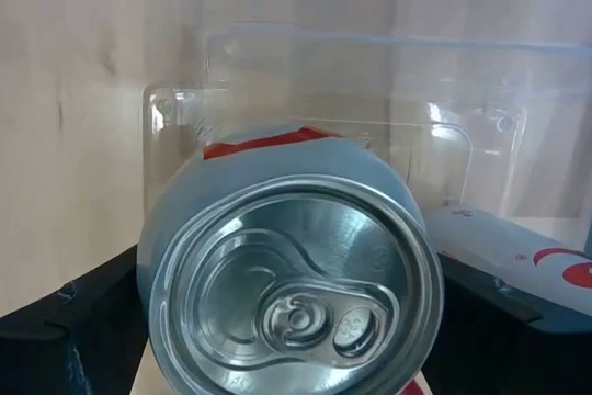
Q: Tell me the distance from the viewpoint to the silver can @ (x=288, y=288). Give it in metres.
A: 0.077
